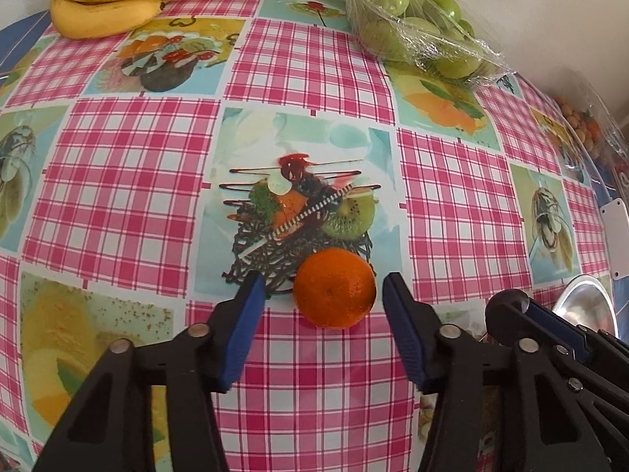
Edge to edge, the mandarin located at column 335, row 286 spans 1.4 in.
The z-distance from the camera to the mandarin located at column 335, row 286 is 4.3 in.
